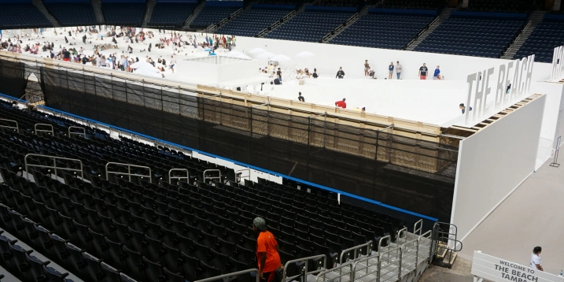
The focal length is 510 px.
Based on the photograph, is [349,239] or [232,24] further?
[232,24]

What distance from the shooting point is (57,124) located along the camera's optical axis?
1979 centimetres

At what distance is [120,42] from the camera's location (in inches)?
1801

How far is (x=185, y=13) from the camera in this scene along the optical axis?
5406 cm

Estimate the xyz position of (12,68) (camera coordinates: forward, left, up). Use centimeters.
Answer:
(2501, 1329, 359)

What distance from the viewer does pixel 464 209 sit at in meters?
13.4

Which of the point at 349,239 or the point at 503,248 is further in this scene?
the point at 503,248

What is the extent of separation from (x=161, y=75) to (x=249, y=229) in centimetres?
1989

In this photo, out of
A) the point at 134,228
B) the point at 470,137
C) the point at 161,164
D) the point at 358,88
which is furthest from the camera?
the point at 358,88

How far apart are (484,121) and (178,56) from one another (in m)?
28.9

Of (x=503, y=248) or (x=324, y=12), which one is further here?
(x=324, y=12)

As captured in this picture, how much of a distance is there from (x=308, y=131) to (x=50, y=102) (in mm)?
14677

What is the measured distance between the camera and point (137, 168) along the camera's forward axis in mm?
14515

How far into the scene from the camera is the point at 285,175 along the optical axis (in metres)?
16.3

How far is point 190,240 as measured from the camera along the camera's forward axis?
8.58m

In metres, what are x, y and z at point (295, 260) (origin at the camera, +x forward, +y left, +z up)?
(7.83, -0.20, -1.83)

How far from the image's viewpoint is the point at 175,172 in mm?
15212

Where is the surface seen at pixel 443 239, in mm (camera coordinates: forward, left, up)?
(13031, -4094, -2490)

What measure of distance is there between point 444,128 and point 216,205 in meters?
6.06

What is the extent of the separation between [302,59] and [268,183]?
20.7 m

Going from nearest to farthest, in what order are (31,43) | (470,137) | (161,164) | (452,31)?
(470,137), (161,164), (452,31), (31,43)

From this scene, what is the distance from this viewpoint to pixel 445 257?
42.1 ft

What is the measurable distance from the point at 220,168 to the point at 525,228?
30.3 feet
